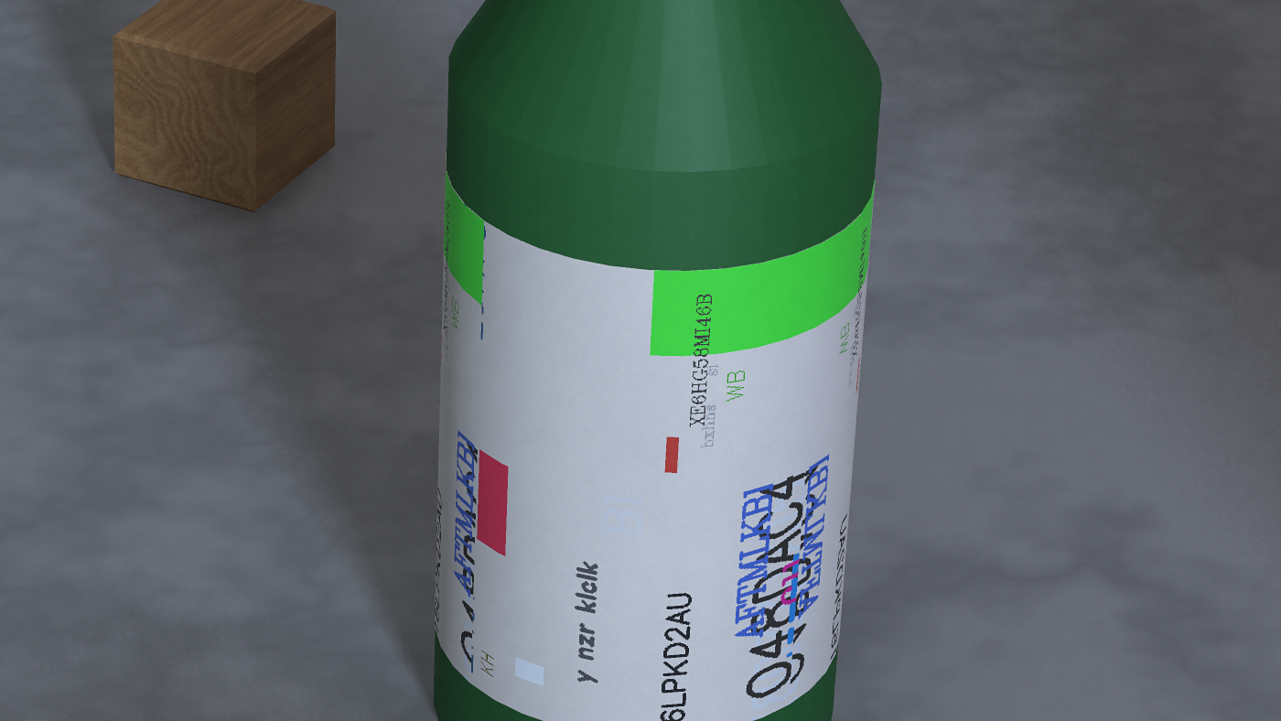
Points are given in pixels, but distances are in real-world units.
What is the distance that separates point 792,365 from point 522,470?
0.044 metres

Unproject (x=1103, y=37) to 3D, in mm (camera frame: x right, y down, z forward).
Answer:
(99, -69, 959)

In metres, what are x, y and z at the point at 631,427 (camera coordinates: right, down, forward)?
(-0.001, 0.010, 0.673)

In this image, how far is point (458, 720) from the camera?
719 millimetres

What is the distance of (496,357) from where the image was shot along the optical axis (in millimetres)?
679

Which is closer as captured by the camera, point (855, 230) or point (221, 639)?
point (855, 230)

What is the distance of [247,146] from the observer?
2.845 ft

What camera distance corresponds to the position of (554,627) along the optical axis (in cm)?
69.4

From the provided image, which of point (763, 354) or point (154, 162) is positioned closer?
point (763, 354)

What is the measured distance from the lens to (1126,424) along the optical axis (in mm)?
820

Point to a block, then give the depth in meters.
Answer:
(224, 96), 0.864 meters

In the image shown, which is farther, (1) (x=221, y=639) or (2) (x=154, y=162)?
(2) (x=154, y=162)

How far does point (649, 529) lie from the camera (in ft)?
2.237

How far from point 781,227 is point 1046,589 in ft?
0.435

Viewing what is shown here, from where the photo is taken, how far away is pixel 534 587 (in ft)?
2.272

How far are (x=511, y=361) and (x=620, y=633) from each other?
0.047m

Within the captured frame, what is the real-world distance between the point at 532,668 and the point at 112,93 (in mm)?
255

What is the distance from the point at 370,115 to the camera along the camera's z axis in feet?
2.994
